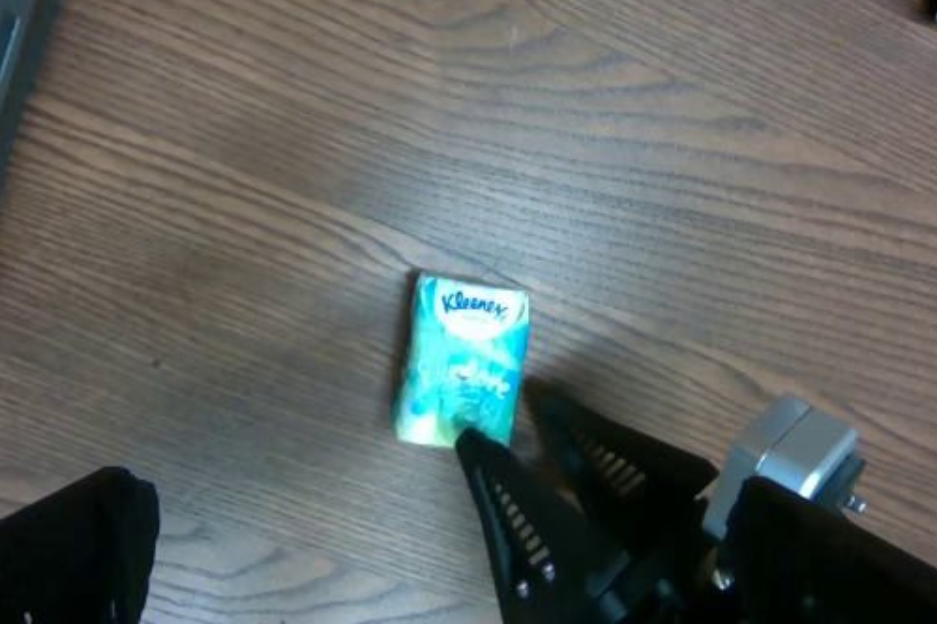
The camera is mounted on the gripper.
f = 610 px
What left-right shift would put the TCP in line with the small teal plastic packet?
right: 1.1 centimetres
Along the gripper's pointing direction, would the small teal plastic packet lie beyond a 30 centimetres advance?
no
